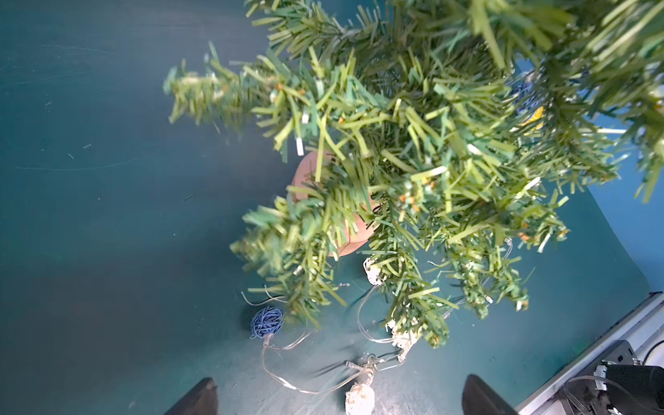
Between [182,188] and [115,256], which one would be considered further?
[182,188]

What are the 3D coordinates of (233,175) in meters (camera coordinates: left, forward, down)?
(0.106, 0.294, -0.031)

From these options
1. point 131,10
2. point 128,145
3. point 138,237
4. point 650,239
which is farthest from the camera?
point 650,239

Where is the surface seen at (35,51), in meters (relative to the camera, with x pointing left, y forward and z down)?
(0.284, 0.277, -0.140)

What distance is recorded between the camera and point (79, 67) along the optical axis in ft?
0.932

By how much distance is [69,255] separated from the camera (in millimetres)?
222

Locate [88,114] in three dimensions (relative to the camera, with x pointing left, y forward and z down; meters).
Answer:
(0.233, 0.269, -0.083)

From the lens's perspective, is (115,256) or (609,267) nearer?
(115,256)

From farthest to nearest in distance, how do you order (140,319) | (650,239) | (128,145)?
1. (650,239)
2. (128,145)
3. (140,319)

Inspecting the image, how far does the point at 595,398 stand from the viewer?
13.05 inches

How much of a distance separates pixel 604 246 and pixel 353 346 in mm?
547

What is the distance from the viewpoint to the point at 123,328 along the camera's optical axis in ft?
0.706

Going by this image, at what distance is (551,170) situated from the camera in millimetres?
126

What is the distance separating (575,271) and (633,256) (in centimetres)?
23.9

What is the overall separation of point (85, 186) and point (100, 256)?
6.3 centimetres

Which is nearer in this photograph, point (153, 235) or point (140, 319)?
point (140, 319)

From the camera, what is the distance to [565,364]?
0.354 meters

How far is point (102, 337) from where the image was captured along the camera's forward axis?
20.8 cm

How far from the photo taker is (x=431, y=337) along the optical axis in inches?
5.52

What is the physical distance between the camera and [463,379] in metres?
0.294

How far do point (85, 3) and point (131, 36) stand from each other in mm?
53

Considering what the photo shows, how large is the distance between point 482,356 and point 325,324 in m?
0.208

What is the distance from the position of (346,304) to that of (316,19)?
9.23 inches
